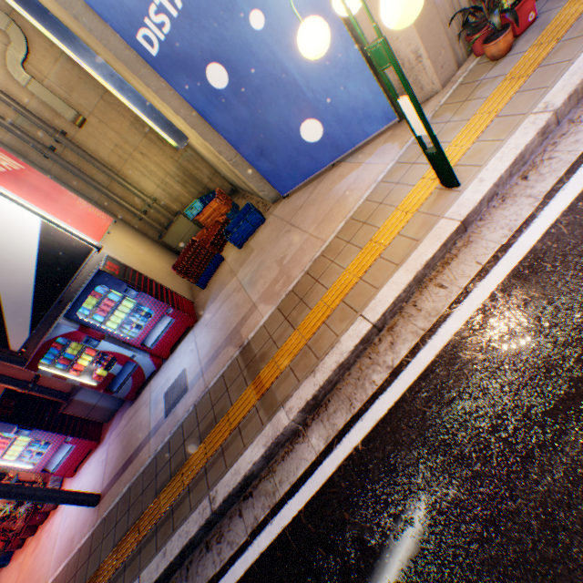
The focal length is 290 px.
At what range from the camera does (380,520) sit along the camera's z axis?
2309 millimetres

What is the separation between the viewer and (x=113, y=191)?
848cm

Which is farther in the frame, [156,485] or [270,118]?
[270,118]

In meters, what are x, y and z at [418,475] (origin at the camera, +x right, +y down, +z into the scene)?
(1.00, 1.44, 2.29)

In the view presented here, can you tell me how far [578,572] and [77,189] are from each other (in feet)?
35.7

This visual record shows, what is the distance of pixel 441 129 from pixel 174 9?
157 inches

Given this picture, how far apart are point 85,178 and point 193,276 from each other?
430cm

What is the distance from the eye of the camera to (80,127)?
7625 mm

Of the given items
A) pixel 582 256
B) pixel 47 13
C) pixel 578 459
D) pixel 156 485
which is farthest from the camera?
pixel 47 13

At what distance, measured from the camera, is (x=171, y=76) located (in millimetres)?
4703

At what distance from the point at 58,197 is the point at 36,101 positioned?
2.87 meters

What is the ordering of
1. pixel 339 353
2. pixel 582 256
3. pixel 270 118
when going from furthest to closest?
pixel 270 118, pixel 339 353, pixel 582 256

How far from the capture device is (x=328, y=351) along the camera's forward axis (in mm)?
3307

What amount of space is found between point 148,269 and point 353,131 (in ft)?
17.1

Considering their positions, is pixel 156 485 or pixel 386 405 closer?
pixel 386 405

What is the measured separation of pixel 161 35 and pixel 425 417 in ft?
19.6

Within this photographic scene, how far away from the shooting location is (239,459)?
11.1 ft

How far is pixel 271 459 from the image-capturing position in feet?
10.8

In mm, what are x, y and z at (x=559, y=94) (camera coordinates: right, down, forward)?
(2702, -1986, 2936)

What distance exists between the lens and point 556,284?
2.31 m

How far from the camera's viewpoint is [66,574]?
4734 millimetres

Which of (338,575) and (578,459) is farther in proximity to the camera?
(338,575)

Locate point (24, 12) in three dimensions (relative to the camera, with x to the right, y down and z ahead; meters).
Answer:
(-5.12, -5.35, 5.59)
